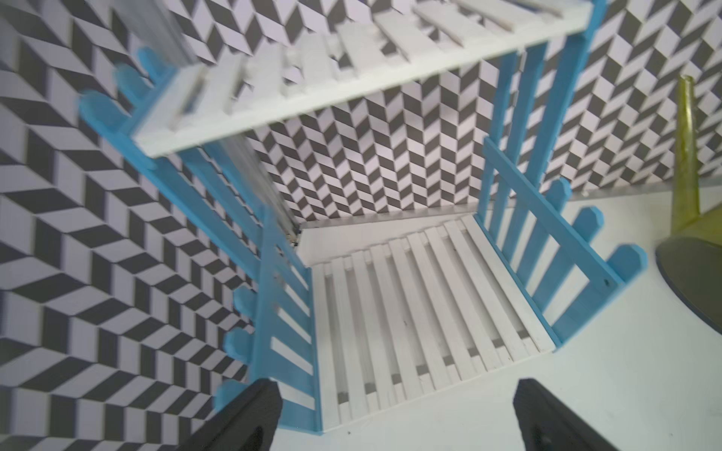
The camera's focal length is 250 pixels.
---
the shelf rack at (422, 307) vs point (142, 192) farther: The shelf rack at (422, 307).
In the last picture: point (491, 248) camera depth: 15.5in.
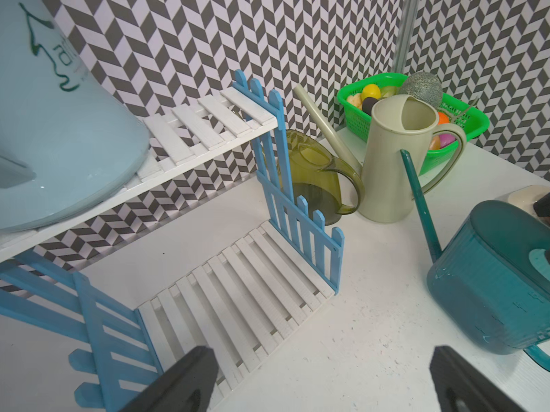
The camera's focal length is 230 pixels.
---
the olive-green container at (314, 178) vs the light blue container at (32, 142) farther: The olive-green container.
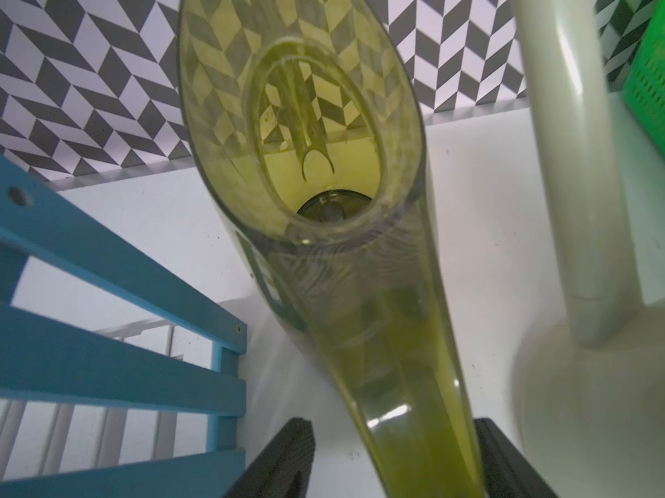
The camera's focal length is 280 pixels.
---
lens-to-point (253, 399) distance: 7.4in.
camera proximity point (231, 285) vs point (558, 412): Point (558, 412).
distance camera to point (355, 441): 6.6in.
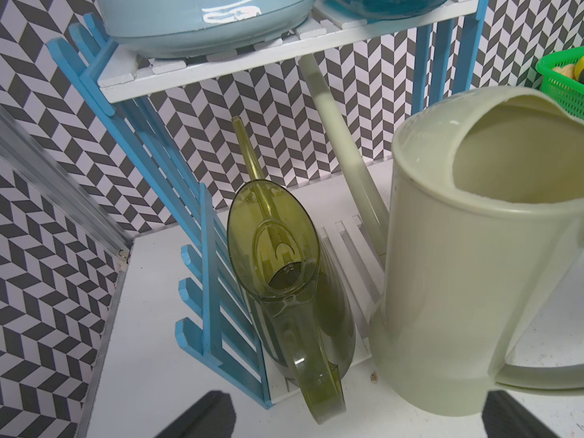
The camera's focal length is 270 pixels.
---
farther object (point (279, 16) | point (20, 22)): Point (20, 22).
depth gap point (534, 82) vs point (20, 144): 4.0in.
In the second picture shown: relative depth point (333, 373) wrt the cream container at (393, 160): -2.6in.
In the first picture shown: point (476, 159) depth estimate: 16.5in.
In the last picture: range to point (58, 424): 14.3in.
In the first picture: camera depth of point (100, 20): 9.4in.
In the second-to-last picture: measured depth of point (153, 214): 11.6in.
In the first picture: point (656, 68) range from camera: 12.5in.
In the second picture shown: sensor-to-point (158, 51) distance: 17.3in.
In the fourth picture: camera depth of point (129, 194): 21.5in.
